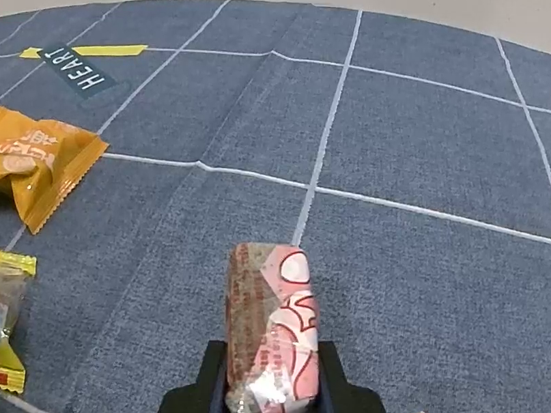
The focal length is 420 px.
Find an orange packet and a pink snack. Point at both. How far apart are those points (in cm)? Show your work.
Orange packet: pixel (35, 160), depth ≈ 16.5 cm
Pink snack: pixel (270, 299), depth ≈ 10.8 cm
Difference across the image ≈ 11.7 cm
Depth difference = 16.5 - 10.8 = 5.7 cm
Distance = √(difference across the image² + depth difference²) = √(11.7² + 5.7²) = 13.0 cm
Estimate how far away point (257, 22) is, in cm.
31.4
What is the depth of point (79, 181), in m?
0.189
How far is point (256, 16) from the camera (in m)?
0.322
